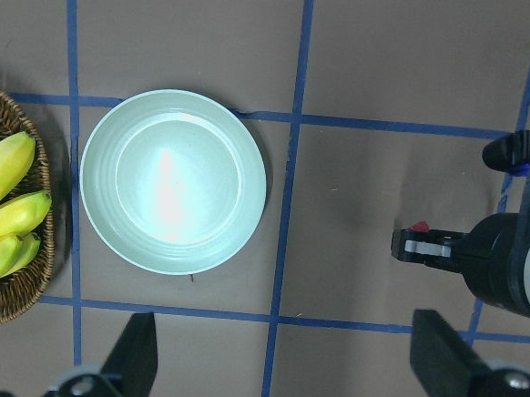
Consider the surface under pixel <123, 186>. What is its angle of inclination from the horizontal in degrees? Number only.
3

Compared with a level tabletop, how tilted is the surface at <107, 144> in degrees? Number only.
30

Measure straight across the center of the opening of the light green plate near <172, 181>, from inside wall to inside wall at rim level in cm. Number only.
18.5

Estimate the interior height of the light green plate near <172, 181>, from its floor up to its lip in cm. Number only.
1.9

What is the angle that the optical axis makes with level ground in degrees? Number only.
78

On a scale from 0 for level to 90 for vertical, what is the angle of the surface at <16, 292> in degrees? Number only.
34

